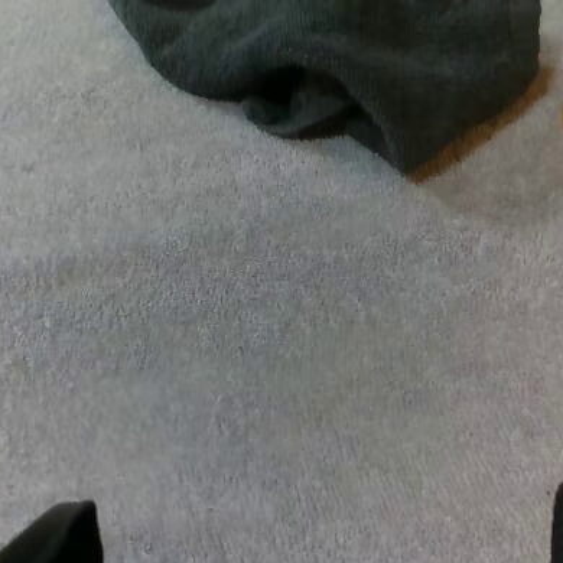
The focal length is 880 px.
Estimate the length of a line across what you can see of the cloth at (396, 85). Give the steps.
Actual size ~ 18.0 cm
Edge pixels: (178, 85), (527, 85)
Size in the image = 527 - 178 = 349 px
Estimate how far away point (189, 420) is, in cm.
33.7
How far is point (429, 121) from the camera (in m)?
0.385
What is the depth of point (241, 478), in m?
0.318
